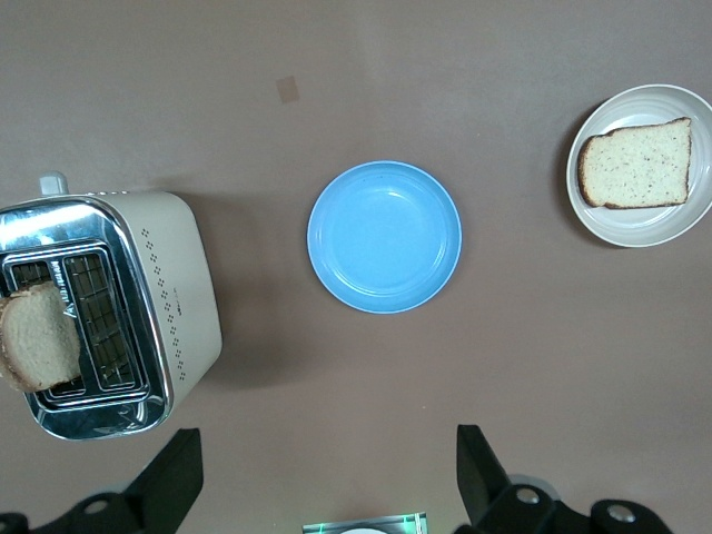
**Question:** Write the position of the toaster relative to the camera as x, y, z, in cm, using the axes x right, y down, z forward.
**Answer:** (-22.5, -1.6, 40.7)

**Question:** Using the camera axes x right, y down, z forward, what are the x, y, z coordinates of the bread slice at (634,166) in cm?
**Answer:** (34.7, -13.3, 53.9)

